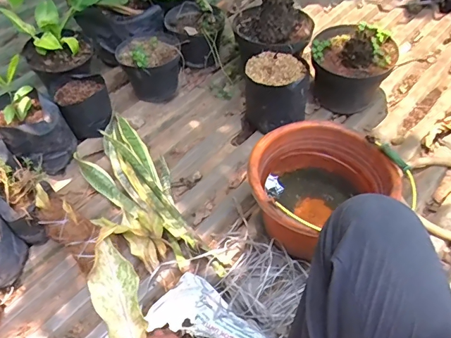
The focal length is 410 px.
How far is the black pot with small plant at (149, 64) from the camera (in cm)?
115.3
